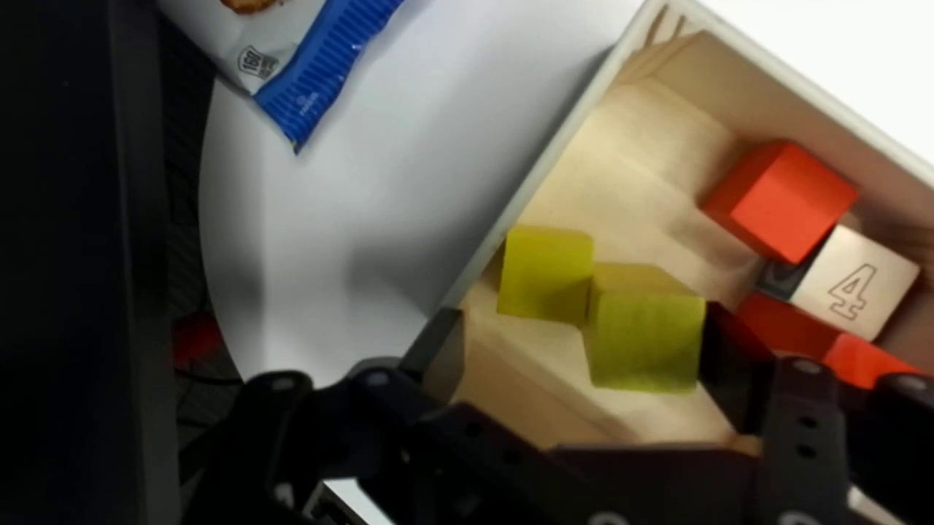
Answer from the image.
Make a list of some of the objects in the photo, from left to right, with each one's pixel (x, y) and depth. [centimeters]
1. blue snack bag: [295, 57], 18.8 cm
2. wooden number block: [546, 273], 17.1 cm
3. wooden number block: [643, 329], 14.9 cm
4. wooden box: [682, 94], 19.2 cm
5. wooden number block: [779, 199], 17.2 cm
6. wooden number block: [853, 284], 17.2 cm

